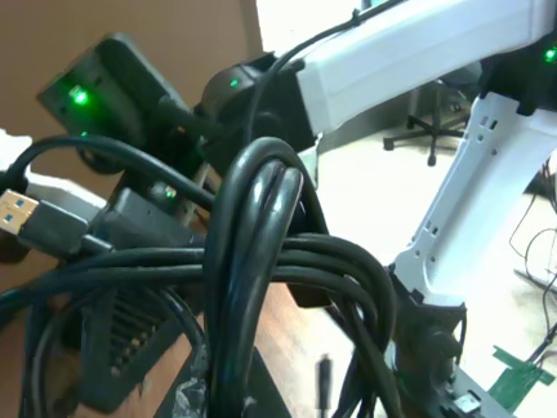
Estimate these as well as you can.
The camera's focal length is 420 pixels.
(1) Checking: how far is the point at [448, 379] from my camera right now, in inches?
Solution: 19.4in
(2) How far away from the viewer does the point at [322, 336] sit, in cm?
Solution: 61.6cm
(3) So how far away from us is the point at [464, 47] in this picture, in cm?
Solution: 29.3cm
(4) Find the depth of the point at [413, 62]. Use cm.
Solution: 28.9cm
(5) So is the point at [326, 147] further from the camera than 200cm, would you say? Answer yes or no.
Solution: yes
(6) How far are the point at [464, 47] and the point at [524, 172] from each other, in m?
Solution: 0.130m
